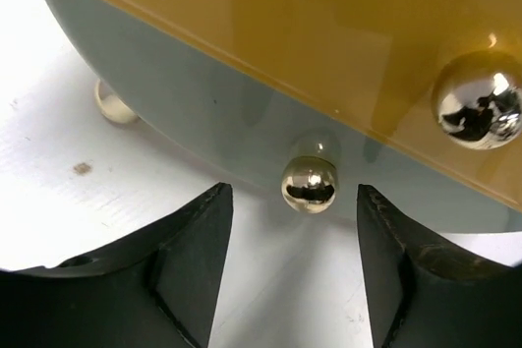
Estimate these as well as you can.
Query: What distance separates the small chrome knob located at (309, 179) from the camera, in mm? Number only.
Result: 141
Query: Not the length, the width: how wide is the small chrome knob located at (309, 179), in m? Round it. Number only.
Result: 0.02
